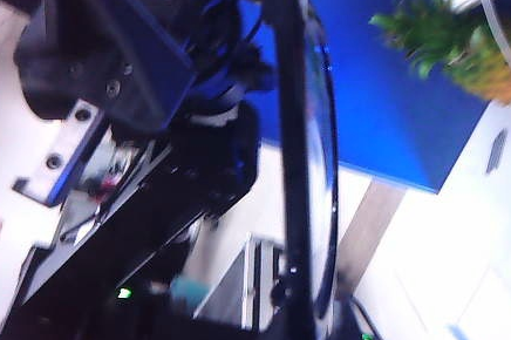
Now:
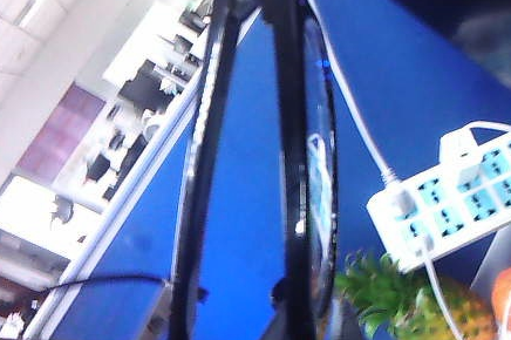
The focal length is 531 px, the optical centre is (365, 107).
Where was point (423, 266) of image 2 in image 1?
[479, 4]
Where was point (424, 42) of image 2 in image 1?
out of view
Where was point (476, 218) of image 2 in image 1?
out of view
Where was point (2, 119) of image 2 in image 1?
out of view
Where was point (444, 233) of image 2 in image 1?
out of view
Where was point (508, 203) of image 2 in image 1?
out of view
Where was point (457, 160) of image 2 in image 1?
out of view
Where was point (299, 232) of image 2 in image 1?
moved
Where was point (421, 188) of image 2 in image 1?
out of view
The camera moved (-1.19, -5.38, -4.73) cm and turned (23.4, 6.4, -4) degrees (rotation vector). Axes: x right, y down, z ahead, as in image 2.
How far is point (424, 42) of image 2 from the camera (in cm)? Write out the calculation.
Match in image 1: out of view, so can't triangulate
Estimated depth ≈ 70.8 cm
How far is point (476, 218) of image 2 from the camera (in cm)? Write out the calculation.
Match in image 1: out of view, so can't triangulate
Estimated depth ≈ 64.2 cm
